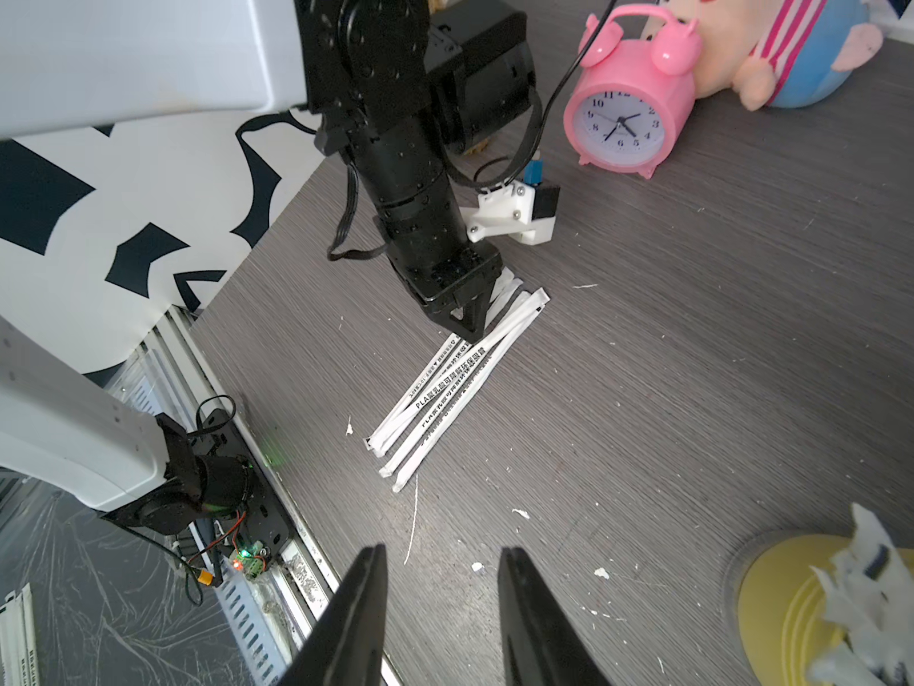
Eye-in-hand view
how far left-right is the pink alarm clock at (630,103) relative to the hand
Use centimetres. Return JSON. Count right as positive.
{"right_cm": 15.4}
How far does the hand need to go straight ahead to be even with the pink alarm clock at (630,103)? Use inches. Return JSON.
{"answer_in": 12.6}
